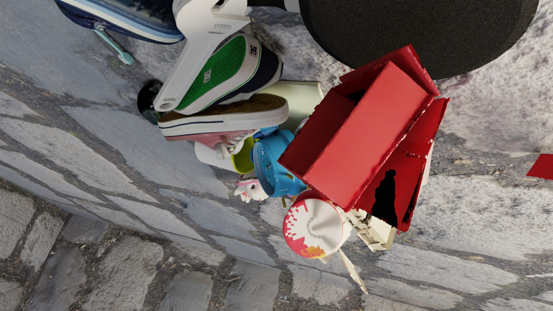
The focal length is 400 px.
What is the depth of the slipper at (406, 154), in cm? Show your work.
Edge pixels: (430, 109), (382, 205)
Physical size parallel to the image plane ≈ 17.3 cm
Apparent size = √((430 - 382)² + (205 - 109)²) = 107 px
Depth = focal length × physical size / apparent size = 400 × 17.3 / 107 = 64.7 cm
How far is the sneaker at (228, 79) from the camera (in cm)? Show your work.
Edge pixels: (182, 114), (265, 46)
Physical size parallel to the image plane ≈ 16.0 cm
Apparent size = √((265 - 182)² + (114 - 46)²) = 107 px
Depth = focal length × physical size / apparent size = 400 × 16.0 / 107 = 59.8 cm
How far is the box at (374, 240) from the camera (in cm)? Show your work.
Edge pixels: (365, 211), (365, 294)
Physical size parallel to the image plane ≈ 14.5 cm
Apparent size = 294 - 211 = 83 px
Depth = focal length × physical size / apparent size = 400 × 14.5 / 83 = 69.9 cm
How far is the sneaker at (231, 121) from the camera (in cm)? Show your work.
Edge pixels: (161, 132), (288, 106)
Physical size parallel to the image plane ≈ 21.0 cm
Apparent size = √((288 - 161)² + (132 - 106)²) = 130 px
Depth = focal length × physical size / apparent size = 400 × 21.0 / 130 = 64.6 cm
